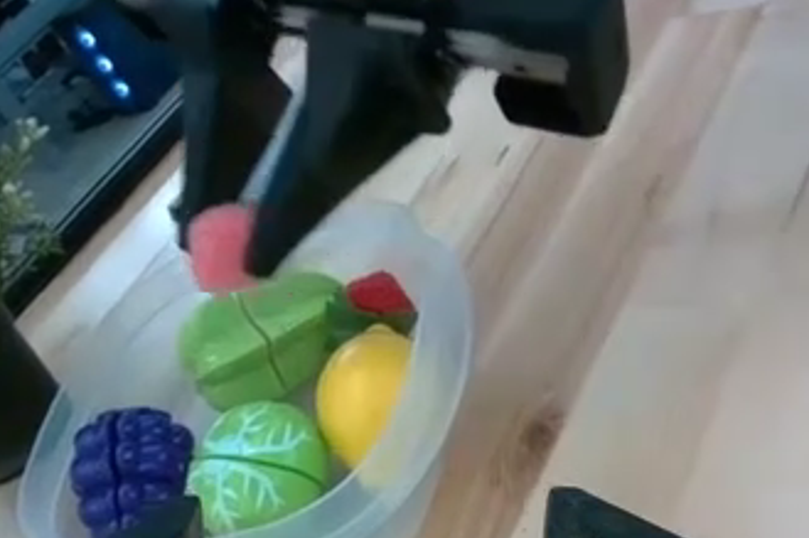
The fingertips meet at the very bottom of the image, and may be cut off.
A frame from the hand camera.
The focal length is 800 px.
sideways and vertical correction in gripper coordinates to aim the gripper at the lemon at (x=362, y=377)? 1.2 cm right and 3.4 cm down
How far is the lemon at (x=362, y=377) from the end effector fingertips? 16.5 cm
